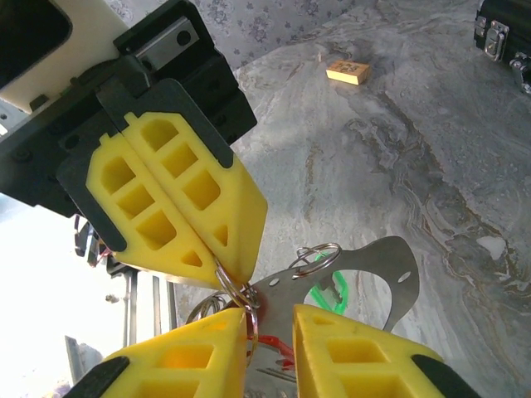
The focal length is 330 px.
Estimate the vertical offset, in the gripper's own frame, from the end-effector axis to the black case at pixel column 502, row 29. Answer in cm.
In the tool frame, the vertical correction needed to align with the black case at pixel column 502, row 29 is 9 centimeters up.
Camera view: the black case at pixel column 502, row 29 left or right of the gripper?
Should be right.
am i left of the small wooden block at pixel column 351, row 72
yes
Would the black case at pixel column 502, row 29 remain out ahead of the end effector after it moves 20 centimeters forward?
yes
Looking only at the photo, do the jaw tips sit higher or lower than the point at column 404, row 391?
In the photo, the jaw tips appear higher than the point at column 404, row 391.
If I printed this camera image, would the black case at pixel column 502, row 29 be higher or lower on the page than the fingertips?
The black case at pixel column 502, row 29 is higher in the camera image.
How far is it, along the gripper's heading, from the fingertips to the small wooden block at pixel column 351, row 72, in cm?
I'd say 43 centimeters.
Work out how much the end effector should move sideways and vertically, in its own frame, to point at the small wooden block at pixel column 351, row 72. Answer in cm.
It's 12 centimeters to the right and 4 centimeters up.
